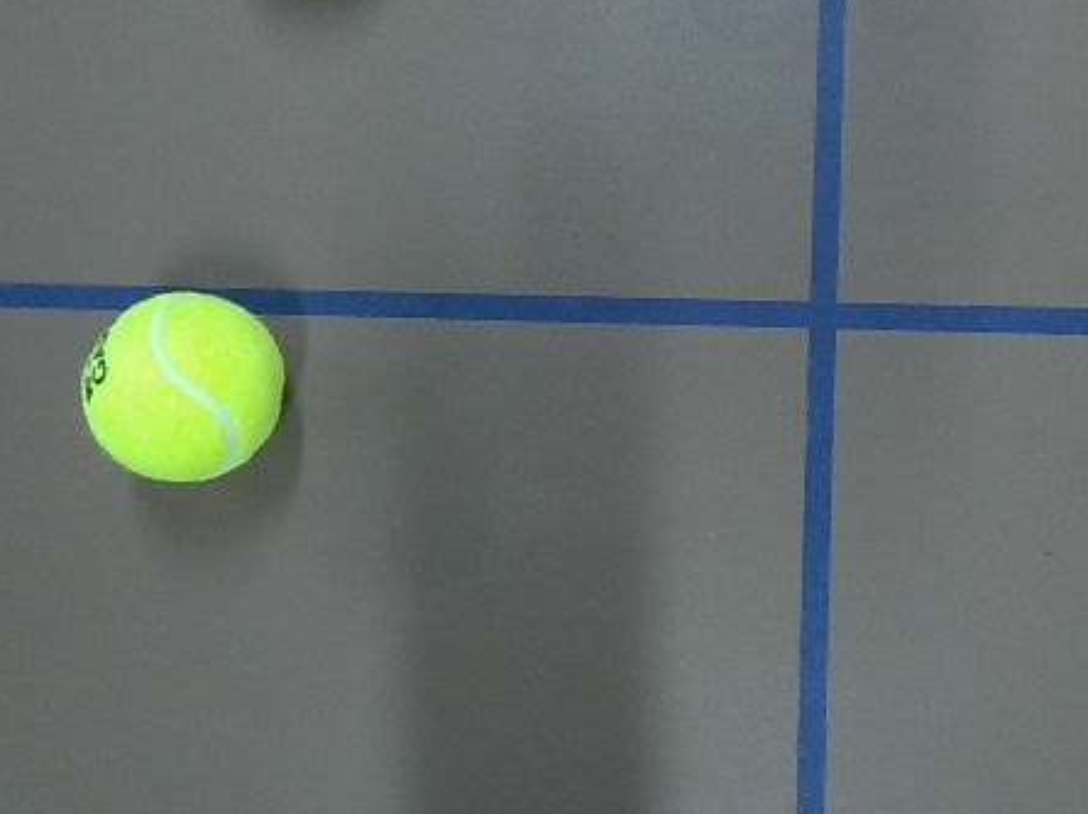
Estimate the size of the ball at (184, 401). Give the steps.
Physical span ≈ 6.6 cm
Endpoints: (184, 292), (184, 482)
Apparent span = 482 - 292 = 190 px
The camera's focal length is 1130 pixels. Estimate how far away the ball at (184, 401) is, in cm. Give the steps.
Depth = focal length · physical span / apparent span = 1130 · 6.6 / 190 = 39.3 cm
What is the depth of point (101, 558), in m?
0.440
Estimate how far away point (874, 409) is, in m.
0.416
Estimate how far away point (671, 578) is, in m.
0.418
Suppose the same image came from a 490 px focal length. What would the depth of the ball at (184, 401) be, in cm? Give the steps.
Depth = focal length · physical span / apparent span = 490 · 6.6 / 190 = 17.0 cm
